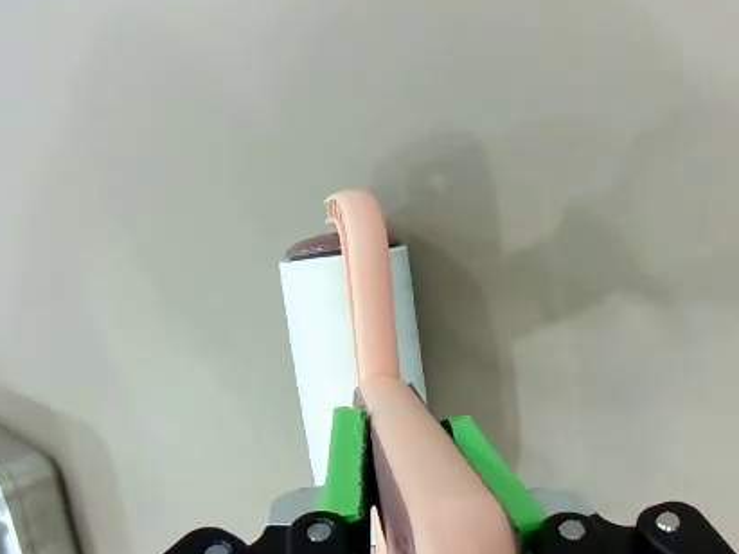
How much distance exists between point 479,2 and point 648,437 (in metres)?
0.163

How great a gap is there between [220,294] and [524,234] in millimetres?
154

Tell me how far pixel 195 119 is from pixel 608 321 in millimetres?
210

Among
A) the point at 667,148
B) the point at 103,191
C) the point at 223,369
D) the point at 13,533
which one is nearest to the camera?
the point at 667,148

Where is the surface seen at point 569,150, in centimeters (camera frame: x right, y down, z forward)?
(6.5, -4.2, 20.4)

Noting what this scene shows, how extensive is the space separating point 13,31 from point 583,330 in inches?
17.23

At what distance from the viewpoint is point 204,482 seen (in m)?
0.336

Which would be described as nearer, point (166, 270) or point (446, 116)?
point (446, 116)

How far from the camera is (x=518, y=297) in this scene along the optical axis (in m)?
0.221

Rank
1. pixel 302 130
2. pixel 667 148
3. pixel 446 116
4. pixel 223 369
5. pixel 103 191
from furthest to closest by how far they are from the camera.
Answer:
pixel 103 191, pixel 223 369, pixel 302 130, pixel 446 116, pixel 667 148

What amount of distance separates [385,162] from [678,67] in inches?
4.45

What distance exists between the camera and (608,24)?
19.0cm

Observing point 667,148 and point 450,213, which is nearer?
point 667,148

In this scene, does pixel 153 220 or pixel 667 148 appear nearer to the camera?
pixel 667 148

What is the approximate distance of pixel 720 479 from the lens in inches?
7.39

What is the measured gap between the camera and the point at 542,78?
206 mm

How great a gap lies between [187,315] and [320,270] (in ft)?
0.478

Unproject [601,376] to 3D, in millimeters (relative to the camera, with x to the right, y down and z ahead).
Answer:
(78, 34, 208)

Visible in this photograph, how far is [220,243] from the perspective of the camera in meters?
0.301

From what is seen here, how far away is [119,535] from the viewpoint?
0.402 m

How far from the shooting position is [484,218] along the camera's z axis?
22.5 cm

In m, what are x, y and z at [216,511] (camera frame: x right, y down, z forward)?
(-0.085, 0.127, 0.333)

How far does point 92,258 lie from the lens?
367 mm
